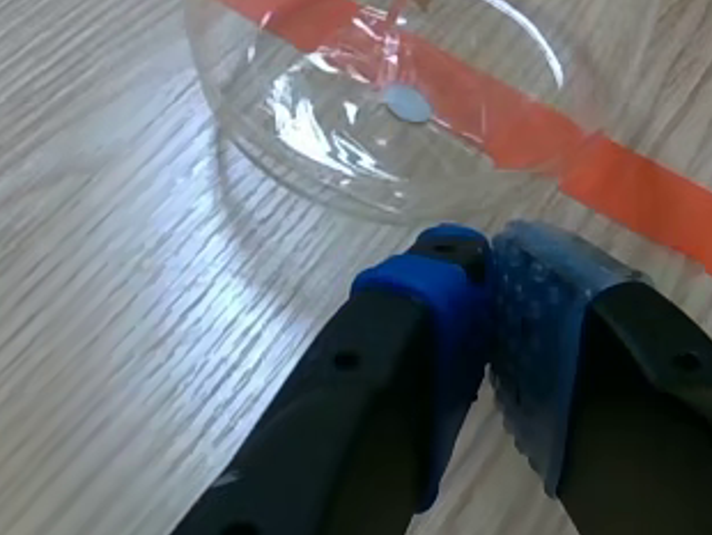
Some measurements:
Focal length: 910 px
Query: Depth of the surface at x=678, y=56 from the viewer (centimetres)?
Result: It's about 21.5 centimetres away.
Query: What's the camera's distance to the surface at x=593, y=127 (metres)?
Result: It's roughly 0.197 metres from the lens.
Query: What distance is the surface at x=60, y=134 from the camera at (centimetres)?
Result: Approximately 20.0 centimetres.
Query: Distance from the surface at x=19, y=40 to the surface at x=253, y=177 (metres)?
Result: Estimated: 0.069 metres.
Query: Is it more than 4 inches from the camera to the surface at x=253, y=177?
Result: yes
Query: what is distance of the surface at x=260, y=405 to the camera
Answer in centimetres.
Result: That's 16.8 centimetres.
